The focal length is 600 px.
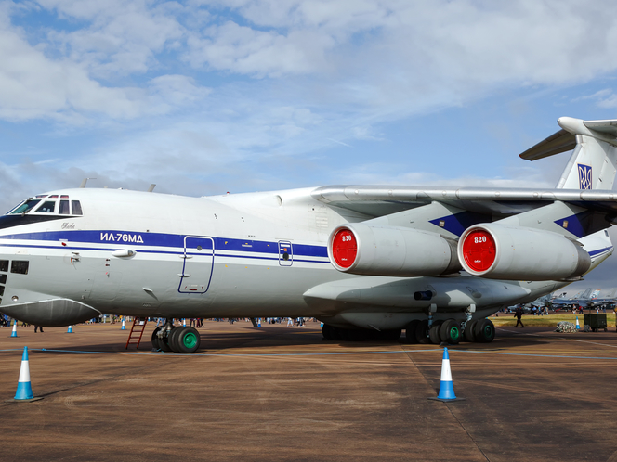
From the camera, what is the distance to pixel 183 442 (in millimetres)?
4716

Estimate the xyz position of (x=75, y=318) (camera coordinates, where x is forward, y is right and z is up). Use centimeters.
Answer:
(1108, -420, -159)

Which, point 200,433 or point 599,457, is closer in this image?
point 599,457

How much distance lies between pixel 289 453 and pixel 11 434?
96.5 inches

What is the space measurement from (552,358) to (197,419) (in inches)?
296

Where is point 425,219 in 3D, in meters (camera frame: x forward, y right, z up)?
(13.67, 2.69, 0.27)

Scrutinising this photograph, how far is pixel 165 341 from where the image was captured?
12508mm

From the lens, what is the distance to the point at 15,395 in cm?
697

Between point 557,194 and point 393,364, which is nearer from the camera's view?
point 393,364

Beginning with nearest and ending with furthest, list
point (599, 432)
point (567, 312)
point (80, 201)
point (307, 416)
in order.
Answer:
1. point (599, 432)
2. point (307, 416)
3. point (80, 201)
4. point (567, 312)

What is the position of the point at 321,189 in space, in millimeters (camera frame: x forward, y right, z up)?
(13776, 297, 948)

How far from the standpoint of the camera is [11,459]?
4307 mm

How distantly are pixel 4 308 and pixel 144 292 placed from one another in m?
2.32

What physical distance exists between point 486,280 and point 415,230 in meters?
3.56

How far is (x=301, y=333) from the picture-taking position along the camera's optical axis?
22.5 meters

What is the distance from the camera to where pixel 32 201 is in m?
11.3

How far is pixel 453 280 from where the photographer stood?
15.0 metres

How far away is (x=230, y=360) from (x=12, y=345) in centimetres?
1058

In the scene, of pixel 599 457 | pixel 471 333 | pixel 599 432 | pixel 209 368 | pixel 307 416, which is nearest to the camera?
pixel 599 457

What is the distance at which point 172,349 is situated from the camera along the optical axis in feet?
40.3

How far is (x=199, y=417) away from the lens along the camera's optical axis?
5.67m

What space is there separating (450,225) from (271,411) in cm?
919

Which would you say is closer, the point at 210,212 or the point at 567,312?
the point at 210,212
